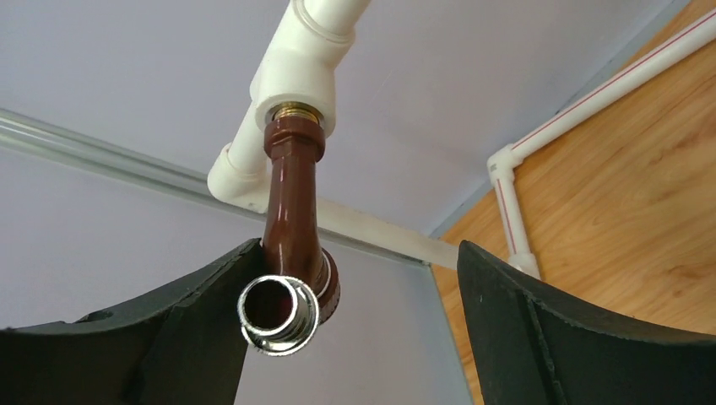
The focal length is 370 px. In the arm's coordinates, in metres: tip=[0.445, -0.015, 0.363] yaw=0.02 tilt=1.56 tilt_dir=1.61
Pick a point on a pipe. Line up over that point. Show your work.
Pipe: at (697, 34)
Where the gripper would land: (361, 248)
Error right in the image ≈ 0.139 m
Error up in the image ≈ 0.287 m
Image right, in the arm's axes = (cos(yaw), sin(yaw)) = (cos(0.02), sin(0.02)) = (1.000, 0.020)
Image up, in the arm's axes = (-sin(yaw), cos(yaw)) = (-0.020, 1.000)
Move = error right · image right + error up · image up = 0.139 · (1.000, 0.020) + 0.287 · (-0.020, 1.000) = (0.133, 0.290) m
Target = tip + move = (0.445, -0.015) + (0.133, 0.290) = (0.578, 0.275) m
Length of the move = √(0.133² + 0.290²) = 0.319 m
Already lined up (within 0.02 m)? 0.319 ≥ 0.02, so no
